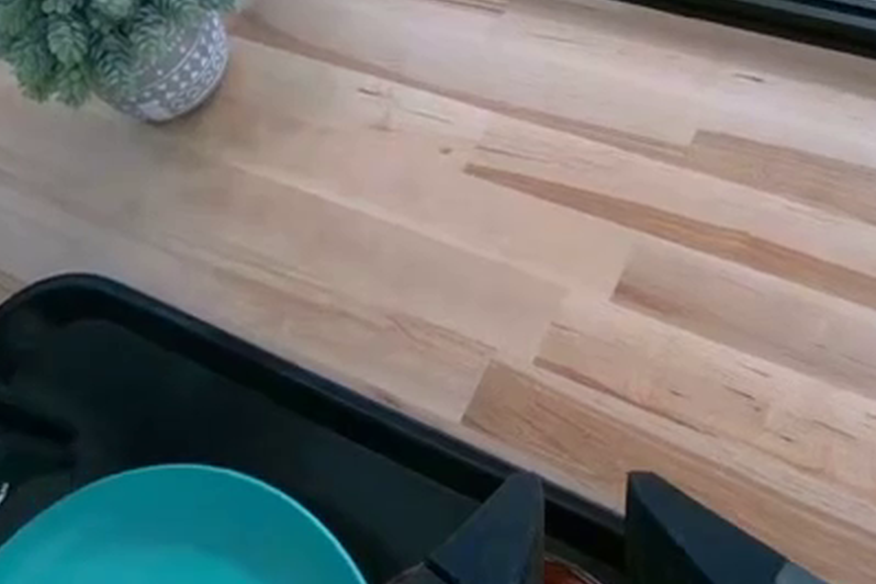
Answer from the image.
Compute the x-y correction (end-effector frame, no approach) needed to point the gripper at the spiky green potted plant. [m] 0.23 metres to the left, 0.09 metres up
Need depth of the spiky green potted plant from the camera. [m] 0.38 metres
